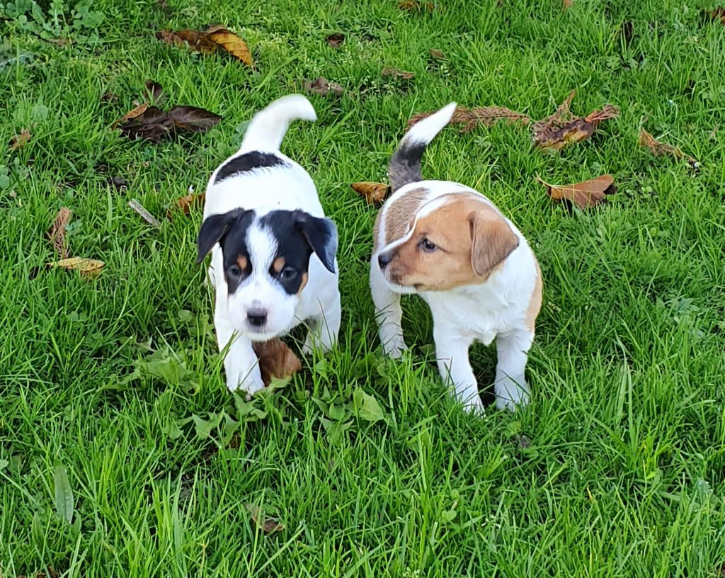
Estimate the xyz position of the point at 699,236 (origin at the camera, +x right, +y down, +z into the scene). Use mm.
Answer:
(1651, -259, 4074)

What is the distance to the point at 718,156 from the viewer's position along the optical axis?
4660 mm

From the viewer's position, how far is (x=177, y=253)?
385cm

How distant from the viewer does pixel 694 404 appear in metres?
3.08

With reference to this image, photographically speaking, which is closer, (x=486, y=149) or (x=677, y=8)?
(x=486, y=149)

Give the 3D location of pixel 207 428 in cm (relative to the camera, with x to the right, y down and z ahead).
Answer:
(-55, 49, 295)

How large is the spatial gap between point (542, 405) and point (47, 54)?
3.70 metres

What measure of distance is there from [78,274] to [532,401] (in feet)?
6.53

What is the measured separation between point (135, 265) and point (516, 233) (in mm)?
1724

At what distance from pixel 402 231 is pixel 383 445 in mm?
949

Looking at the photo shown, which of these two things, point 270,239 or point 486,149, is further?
point 486,149

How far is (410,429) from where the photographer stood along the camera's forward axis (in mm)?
2980

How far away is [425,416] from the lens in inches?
121

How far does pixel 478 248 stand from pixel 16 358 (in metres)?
1.80

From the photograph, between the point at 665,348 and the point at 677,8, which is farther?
the point at 677,8

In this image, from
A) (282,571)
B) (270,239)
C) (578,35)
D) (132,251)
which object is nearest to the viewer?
(282,571)

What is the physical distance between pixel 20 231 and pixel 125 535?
1.79 m

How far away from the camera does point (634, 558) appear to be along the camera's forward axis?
99.6 inches

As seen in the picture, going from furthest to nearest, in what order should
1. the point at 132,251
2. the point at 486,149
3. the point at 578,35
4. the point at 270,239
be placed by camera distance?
the point at 578,35 → the point at 486,149 → the point at 132,251 → the point at 270,239

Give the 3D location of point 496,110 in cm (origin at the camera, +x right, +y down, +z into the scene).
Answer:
(78, -103, 481)

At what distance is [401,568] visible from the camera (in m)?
2.48

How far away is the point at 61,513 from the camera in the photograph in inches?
103

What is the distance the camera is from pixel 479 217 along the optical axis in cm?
300
